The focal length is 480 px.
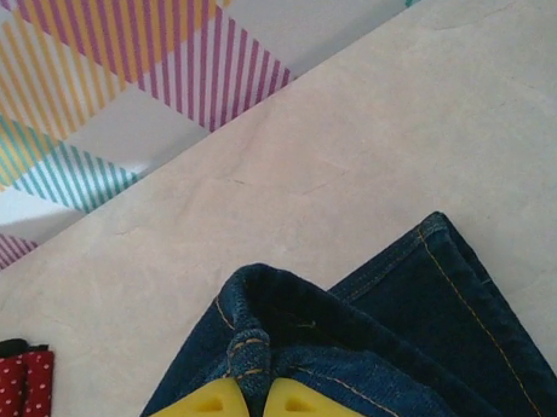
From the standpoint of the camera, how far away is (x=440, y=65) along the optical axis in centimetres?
28.8

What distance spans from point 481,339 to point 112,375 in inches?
11.48

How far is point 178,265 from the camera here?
0.371 metres

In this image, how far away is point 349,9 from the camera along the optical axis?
0.315 meters

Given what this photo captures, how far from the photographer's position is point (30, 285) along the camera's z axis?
0.497 meters

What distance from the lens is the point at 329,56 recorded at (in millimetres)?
345

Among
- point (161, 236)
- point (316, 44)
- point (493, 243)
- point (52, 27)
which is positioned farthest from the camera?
point (161, 236)

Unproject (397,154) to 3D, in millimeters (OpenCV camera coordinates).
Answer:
(70, -32, 288)

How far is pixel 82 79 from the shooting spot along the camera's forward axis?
1.067 feet

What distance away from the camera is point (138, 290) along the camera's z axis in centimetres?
39.1

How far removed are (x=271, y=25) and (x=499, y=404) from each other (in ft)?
0.827

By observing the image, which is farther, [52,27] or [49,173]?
[49,173]

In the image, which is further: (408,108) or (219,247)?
(219,247)

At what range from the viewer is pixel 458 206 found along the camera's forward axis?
0.259 m

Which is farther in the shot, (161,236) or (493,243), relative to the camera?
(161,236)

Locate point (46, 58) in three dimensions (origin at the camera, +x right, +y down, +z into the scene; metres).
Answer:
(-0.151, -0.098, 0.304)

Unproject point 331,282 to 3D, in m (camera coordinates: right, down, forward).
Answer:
(0.032, 0.045, 0.289)

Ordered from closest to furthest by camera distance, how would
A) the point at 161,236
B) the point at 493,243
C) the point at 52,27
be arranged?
the point at 493,243, the point at 52,27, the point at 161,236

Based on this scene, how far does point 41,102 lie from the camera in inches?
13.23

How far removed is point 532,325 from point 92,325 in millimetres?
347

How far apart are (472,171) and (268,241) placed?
13.6cm

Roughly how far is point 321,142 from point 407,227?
0.287 feet

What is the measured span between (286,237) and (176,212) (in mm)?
117
